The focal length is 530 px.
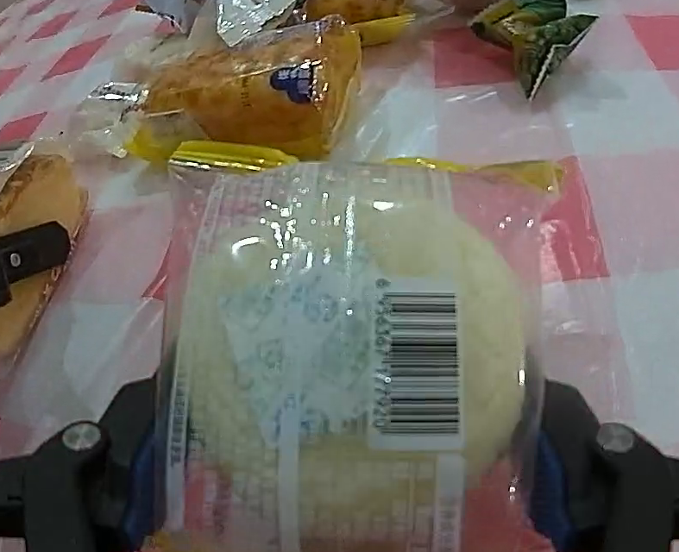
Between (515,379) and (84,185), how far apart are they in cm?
23.5

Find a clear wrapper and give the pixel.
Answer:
(352, 343)

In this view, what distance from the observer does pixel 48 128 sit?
331 mm

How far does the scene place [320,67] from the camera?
182 millimetres

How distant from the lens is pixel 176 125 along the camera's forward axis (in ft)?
0.69

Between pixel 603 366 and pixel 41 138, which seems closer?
pixel 603 366

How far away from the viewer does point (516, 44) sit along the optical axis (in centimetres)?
19.3

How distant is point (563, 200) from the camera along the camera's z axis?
159 mm

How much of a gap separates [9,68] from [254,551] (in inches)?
22.10

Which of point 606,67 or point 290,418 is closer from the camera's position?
point 290,418

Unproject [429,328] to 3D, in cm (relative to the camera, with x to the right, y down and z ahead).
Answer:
(1.5, 0.9, 8.6)

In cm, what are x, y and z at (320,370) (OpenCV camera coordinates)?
(-0.3, 1.5, 8.3)

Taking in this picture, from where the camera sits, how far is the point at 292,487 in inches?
3.12

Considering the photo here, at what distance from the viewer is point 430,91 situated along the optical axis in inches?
8.42

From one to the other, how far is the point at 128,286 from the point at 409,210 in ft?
0.45

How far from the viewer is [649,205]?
14.8 centimetres

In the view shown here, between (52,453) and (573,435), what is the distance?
0.09 metres

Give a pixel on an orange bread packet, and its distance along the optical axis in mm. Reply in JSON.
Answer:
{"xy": [257, 84], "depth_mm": 186}
